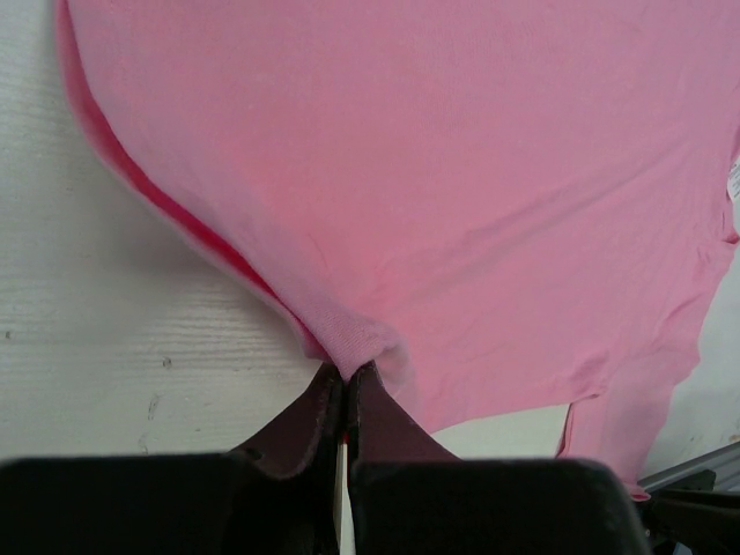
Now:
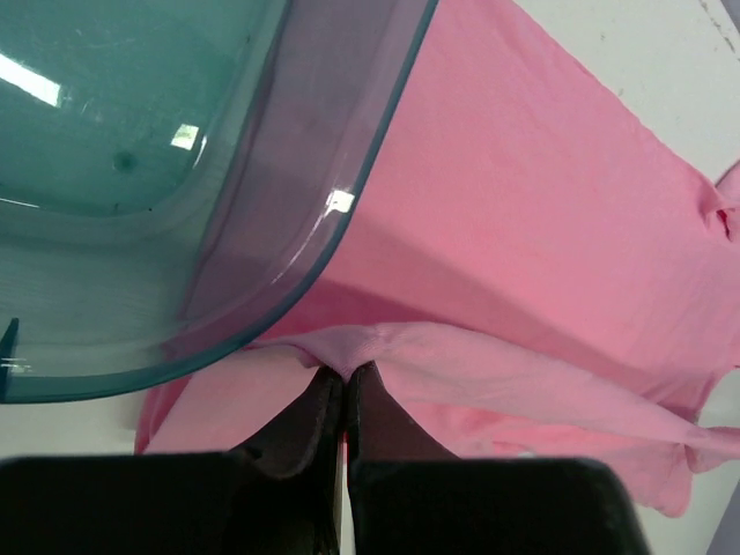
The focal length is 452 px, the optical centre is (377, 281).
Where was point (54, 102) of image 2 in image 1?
out of view
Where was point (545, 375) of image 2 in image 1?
[551, 76]
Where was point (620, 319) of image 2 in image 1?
[626, 21]
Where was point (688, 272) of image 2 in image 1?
out of view
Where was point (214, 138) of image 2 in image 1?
out of view
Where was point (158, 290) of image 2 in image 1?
out of view
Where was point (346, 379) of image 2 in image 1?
on the gripper
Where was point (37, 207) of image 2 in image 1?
out of view
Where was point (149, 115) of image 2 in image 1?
out of view
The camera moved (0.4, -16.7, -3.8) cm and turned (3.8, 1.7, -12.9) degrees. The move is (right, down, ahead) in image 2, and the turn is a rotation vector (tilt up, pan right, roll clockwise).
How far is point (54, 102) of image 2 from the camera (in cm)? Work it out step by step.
Same point in image 1: out of view, so can't triangulate
Estimated depth ≈ 16.5 cm
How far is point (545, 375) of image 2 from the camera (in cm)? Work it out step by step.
Same point in image 1: (551, 76)
Lens distortion: small
Corrected for the turn = (551, 76) rotated by (-3.8, -1.7, 12.9) degrees = (568, 154)
Disparity in y = 154 - 375 = -221 px
Pixels from centre = 154 - 281 = -127 px
Depth = (focal length × move down - pixels from centre × move ahead) / disparity = (452 × (-16.7) - (-127) × (-3.8)) / (-221) = (-7548.4 - 482.6) / (-221) = -8031 / (-221) = 36.3 cm
